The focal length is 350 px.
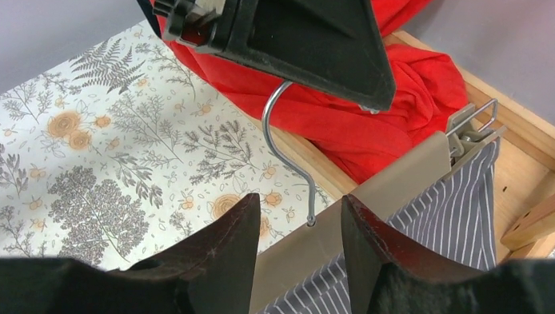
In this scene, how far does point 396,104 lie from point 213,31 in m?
0.347

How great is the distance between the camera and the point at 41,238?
0.431 metres

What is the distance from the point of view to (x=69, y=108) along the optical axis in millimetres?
527

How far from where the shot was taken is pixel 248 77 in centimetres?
39.1

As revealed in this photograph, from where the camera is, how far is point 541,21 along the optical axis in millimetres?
372

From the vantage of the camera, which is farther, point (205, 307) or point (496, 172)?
point (496, 172)

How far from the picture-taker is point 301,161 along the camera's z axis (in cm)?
41.9

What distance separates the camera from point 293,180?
1.435 ft

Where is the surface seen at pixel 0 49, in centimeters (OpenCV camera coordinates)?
(-42.0, -16.4, 55.4)

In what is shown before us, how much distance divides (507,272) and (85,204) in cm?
49.5

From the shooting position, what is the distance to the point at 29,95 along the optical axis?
1.791 feet

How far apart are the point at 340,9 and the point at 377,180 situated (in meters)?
0.078

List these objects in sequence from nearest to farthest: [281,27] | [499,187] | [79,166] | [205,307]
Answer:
[205,307] → [281,27] → [499,187] → [79,166]

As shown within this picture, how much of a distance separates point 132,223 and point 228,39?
38.2 centimetres

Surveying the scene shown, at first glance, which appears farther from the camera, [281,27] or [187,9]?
[281,27]

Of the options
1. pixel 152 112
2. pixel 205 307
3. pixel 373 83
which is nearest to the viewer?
pixel 205 307

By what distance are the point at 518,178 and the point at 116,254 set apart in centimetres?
49.2

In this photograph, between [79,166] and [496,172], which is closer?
[496,172]

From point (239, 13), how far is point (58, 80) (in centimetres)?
56.4

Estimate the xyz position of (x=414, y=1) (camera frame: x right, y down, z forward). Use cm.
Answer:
(17.4, -19.7, 42.8)

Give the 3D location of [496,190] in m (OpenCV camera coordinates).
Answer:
(0.267, 0.041, 0.403)

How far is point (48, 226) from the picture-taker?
0.438 meters

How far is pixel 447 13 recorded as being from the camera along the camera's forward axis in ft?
1.521
